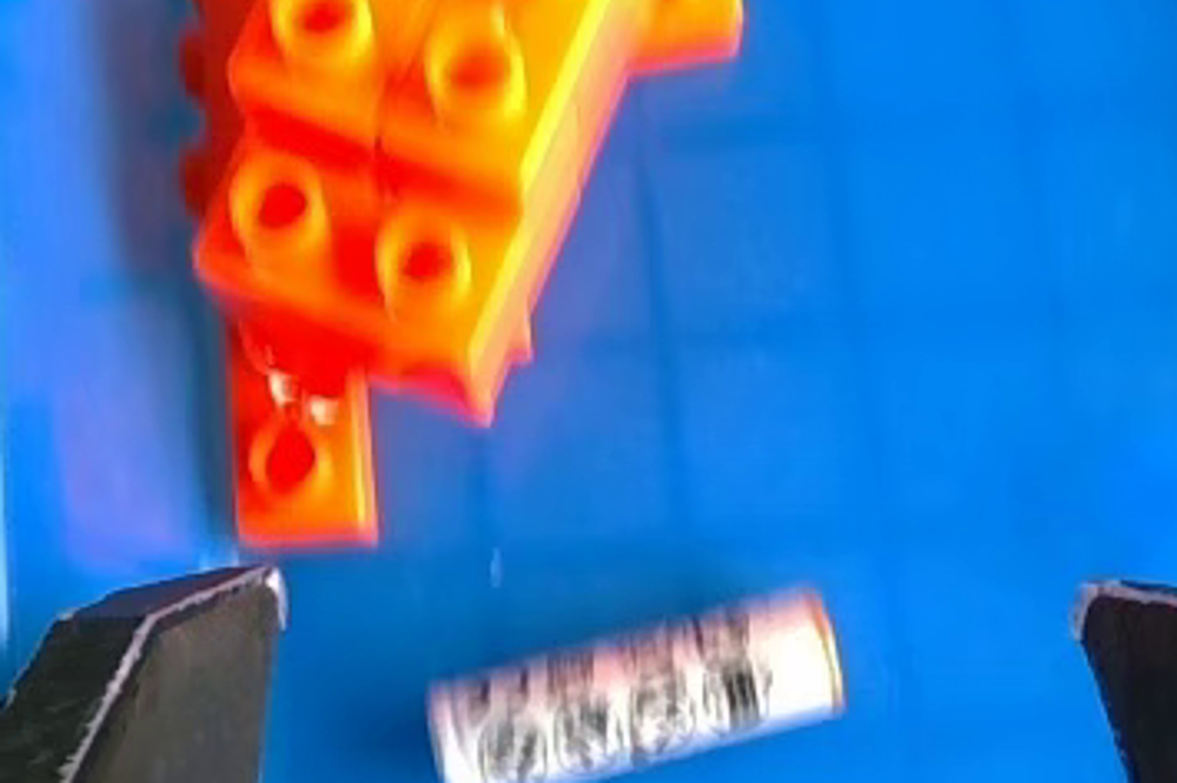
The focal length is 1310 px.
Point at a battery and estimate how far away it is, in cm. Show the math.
Pixel: (634, 698)
Opposite edges: (437, 754), (837, 645)
Size in the image = √((837 - 437)² + (754 - 645)²) = 415 px
Real size ≈ 4.6 cm
Depth = focal length · real size / size in the image = 1310 · 4.6 / 415 = 14.5 cm
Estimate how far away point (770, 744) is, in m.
0.157
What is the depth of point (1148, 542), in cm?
16.3
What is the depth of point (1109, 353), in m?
0.167
